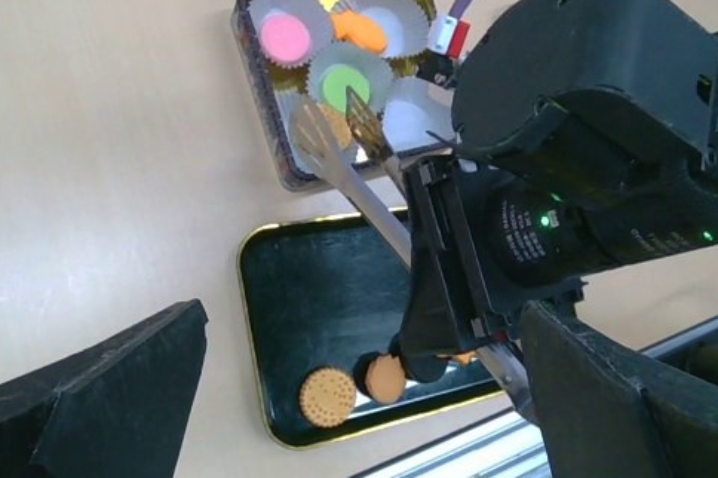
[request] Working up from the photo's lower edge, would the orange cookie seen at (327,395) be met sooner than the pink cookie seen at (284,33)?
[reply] yes
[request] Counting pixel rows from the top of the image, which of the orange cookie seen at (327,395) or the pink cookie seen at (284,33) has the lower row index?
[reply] the pink cookie
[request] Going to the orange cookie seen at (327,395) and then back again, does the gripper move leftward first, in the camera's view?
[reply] yes
